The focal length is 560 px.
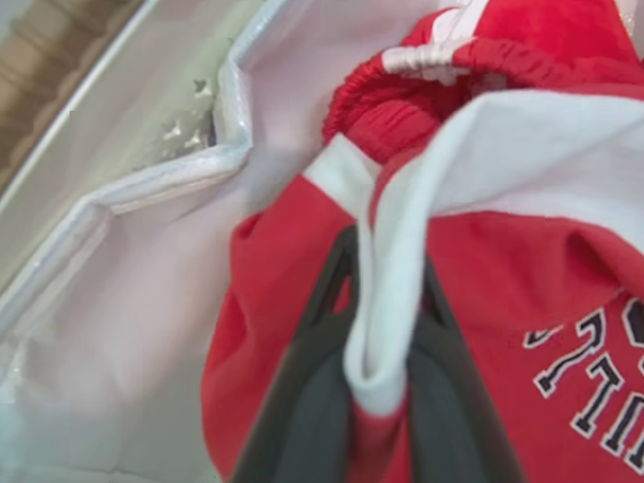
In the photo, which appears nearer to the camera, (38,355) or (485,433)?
(485,433)

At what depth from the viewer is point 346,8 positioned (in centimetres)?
14.3

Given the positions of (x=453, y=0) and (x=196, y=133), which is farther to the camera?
(x=453, y=0)

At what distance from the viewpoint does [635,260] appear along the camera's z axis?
0.12m

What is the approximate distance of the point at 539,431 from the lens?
128mm

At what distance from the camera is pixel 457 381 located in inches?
2.86

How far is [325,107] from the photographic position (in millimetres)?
158

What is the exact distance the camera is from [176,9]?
10.4 centimetres

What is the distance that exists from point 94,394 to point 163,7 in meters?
0.09

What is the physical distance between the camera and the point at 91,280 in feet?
0.40

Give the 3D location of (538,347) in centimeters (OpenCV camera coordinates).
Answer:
(5.1, 2.5, 12.8)

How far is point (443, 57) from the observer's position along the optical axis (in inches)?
5.57

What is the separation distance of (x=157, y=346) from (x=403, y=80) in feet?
0.31

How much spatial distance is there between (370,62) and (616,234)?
76 millimetres

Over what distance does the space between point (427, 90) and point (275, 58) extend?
4.0cm

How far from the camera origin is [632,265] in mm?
125

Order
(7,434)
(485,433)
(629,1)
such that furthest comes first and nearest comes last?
(629,1), (7,434), (485,433)

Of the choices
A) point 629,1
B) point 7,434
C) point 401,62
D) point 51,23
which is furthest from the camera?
point 629,1

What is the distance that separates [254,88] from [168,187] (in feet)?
0.11

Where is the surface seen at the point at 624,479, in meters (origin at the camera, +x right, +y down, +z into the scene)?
(0.072, 0.056, 0.129)

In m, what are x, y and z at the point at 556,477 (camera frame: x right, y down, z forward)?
(0.055, 0.055, 0.128)

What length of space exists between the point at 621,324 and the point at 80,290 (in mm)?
127

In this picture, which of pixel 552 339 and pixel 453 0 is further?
pixel 453 0
